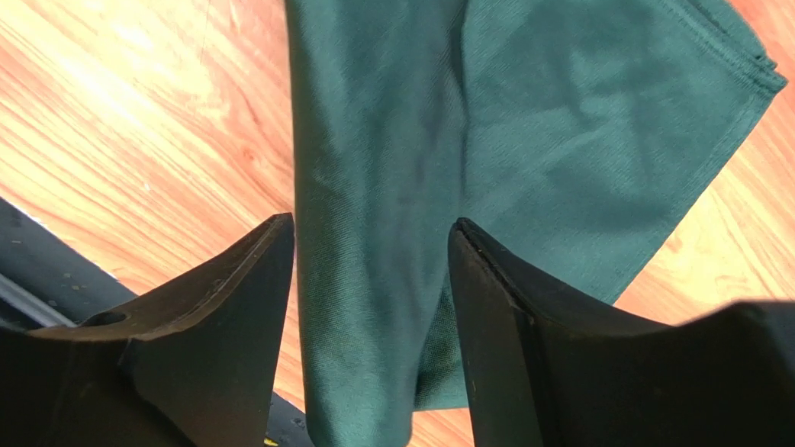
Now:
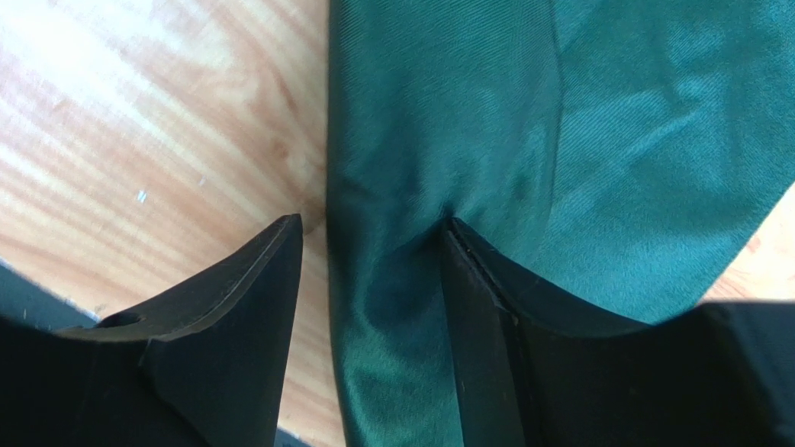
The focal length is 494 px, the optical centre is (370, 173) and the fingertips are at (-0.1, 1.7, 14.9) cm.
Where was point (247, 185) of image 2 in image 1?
[224, 180]
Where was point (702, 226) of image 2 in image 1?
[618, 227]
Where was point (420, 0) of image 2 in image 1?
[351, 38]
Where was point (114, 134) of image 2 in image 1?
[128, 141]
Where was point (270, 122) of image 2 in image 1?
[240, 133]
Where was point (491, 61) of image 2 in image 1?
[407, 84]
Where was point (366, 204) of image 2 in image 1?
[328, 201]
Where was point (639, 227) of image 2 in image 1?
[558, 226]
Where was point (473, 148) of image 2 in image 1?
[398, 157]
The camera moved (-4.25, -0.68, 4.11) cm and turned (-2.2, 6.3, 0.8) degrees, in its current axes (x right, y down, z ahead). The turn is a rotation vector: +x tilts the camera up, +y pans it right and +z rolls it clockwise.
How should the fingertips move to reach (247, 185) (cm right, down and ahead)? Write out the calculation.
Match in image 1: (224, 180)
Lens distortion: small
Without the rotation = (224, 180) rotated by (2.2, -6.3, -0.8) degrees = (163, 163)
Parallax in x = 163 − 247 = -84 px
Pixels from centre = 163 − 370 = -207 px
Depth = (focal length × move right − pixels from centre × move ahead) / parallax = (494 × (-4.25) − (-207) × 4.11) / (-84) = (-2099.5 − (-850.77)) / (-84) = -1248.73 / (-84) = 14.9 cm
Right of the camera = (x − centre x) × depth / focal length = (247 − 370) × 14.9 / 494 = -3.7 cm
Down from the camera = (y − centre y) × depth / focal length = (185 − 173) × 14.9 / 494 = 0.4 cm
Offset = (right, down, depth) − fingertips = (-3.7, 0.4, 14.9) − (-0.1, 1.7, 14.9) = (-3.6, -1.3, 0.0) cm
Is that point where the fingertips would close? maybe
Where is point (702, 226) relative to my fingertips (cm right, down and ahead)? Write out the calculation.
Match in image 1: (618, 227)
Lens distortion: small
Without the rotation = (618, 227) rotated by (2.2, -6.3, -0.8) degrees = (553, 203)
Parallax in x = 553 − 702 = -149 px
Pixels from centre = 553 − 370 = 183 px
Depth = (focal length × move right − pixels from centre × move ahead) / parallax = (494 × (-4.25) − 183 × 4.11) / (-149) = (-2099.5 − 752.13) / (-149) = -2851.63 / (-149) = 19.1 cm
Right of the camera ≈ 13.0 cm
Down from the camera ≈ 2.1 cm
Offset = (right, down, depth) − fingertips = (13.0, 2.1, 19.1) − (-0.1, 1.7, 14.9) = (13.1, 0.4, 4.2) cm
Is that point where the fingertips would close? no
